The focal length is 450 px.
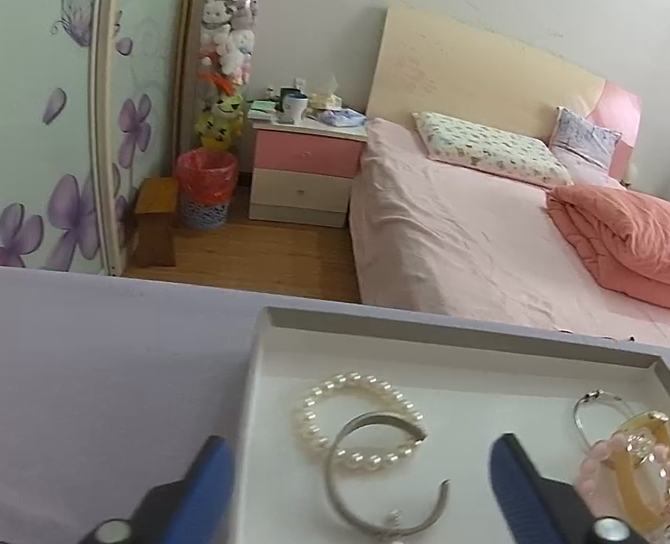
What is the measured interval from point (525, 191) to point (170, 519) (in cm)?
180.7

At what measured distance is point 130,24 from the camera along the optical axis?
46.94 inches

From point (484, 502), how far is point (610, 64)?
2530 mm

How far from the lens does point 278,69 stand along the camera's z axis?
6.317 ft

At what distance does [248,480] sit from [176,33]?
200.0cm

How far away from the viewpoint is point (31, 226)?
2.956 ft

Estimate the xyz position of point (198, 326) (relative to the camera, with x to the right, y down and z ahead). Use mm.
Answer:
(-93, 35, 290)

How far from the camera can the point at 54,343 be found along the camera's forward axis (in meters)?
0.251

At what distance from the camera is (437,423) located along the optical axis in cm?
24.9

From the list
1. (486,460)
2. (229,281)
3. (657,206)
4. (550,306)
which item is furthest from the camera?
(229,281)

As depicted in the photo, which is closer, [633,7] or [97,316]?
[97,316]

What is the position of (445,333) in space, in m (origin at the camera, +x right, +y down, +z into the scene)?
(0.072, 0.040, 0.284)

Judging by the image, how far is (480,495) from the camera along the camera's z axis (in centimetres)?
21.0

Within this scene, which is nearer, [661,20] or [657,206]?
[657,206]

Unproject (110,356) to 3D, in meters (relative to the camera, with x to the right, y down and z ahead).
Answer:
(-0.143, 0.049, 0.253)

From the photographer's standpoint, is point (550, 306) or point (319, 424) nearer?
point (319, 424)

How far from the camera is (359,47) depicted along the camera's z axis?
188.6 cm

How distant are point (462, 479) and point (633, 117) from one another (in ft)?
8.473

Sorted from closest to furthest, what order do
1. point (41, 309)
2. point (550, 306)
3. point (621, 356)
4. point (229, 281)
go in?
point (41, 309), point (621, 356), point (550, 306), point (229, 281)

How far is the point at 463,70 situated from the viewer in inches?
74.52

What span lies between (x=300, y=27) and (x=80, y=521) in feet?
6.832

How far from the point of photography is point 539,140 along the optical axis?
6.546 ft

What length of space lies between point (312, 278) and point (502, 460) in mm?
1564
